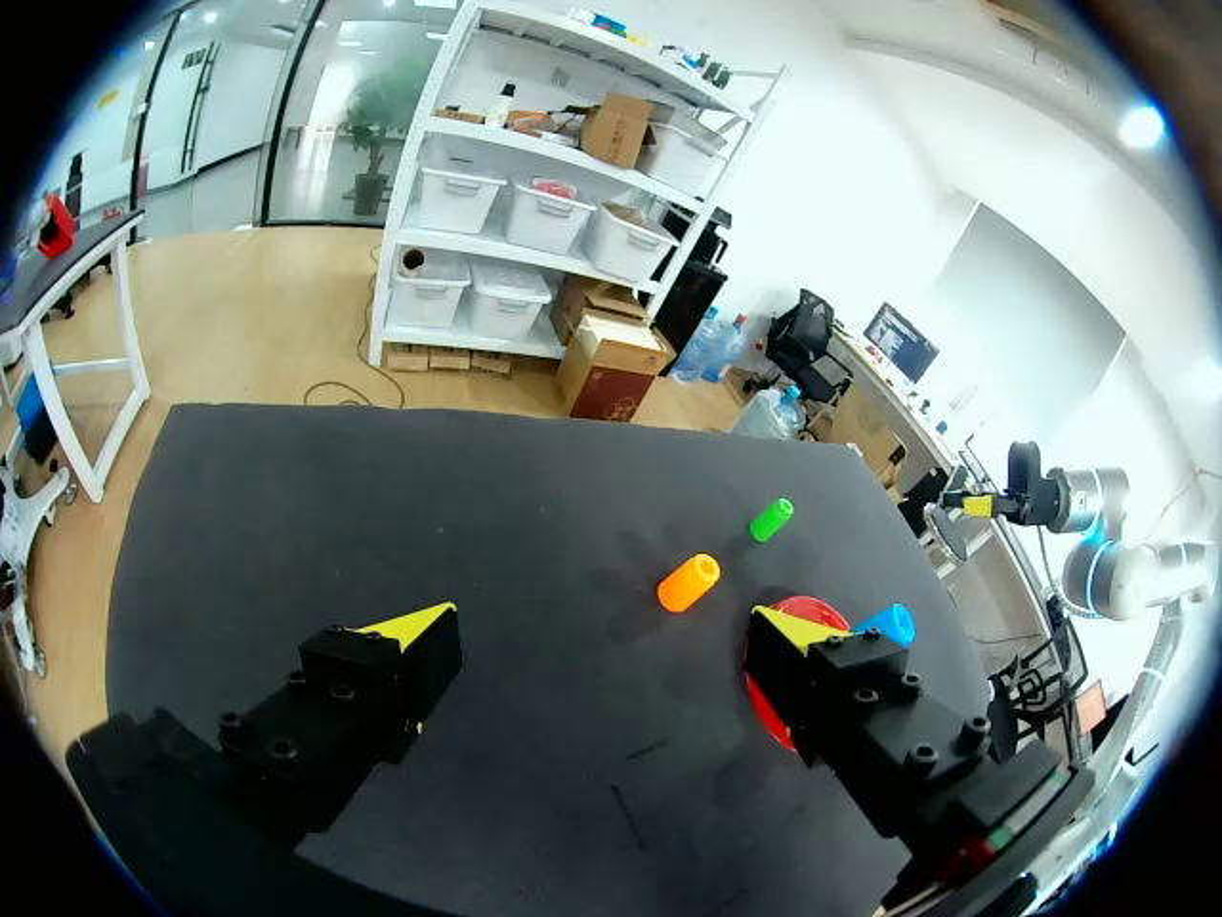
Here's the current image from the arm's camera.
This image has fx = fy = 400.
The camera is 27.0 centimetres above the table.
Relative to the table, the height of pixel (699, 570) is 4.1 centimetres.
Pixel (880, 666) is 22.4 centimetres above the table.
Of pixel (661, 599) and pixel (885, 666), pixel (661, 599) is lower.
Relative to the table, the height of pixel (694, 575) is 3.7 centimetres.
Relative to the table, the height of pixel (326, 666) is 17.9 centimetres.
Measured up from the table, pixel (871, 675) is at 22.3 centimetres.
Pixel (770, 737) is 0.0 centimetres above the table.
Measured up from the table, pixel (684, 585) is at 2.4 centimetres.
